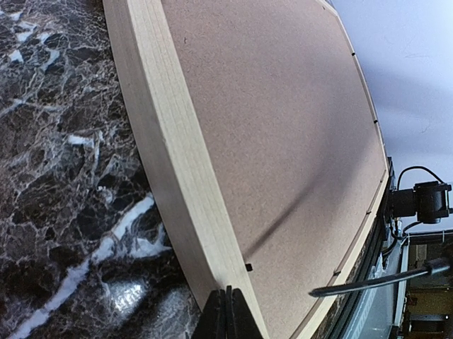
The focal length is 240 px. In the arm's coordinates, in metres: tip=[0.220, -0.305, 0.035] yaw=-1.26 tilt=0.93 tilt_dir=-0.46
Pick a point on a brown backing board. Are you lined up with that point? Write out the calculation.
Brown backing board: pixel (284, 109)
Going straight down, the gripper lands at: (195, 288)
Gap right in the image ≈ 0.068 m
Gap up in the image ≈ 0.110 m
Image right, in the arm's axes = (cos(yaw), sin(yaw)) = (cos(-1.26), sin(-1.26)) = (0.306, -0.952)
Image up, in the arm's axes = (-sin(yaw), cos(yaw)) = (0.952, 0.306)
Move = gap right × image right + gap up × image up = 0.068 × (0.306, -0.952) + 0.110 × (0.952, 0.306) = (0.126, -0.031) m
Target = tip + move = (0.220, -0.305) + (0.126, -0.031) = (0.346, -0.336) m
Length of the move = √(0.126² + (-0.031)²) = 0.130 m
Lined up (within 0.02 m)? 0.130 ≥ 0.02, so no
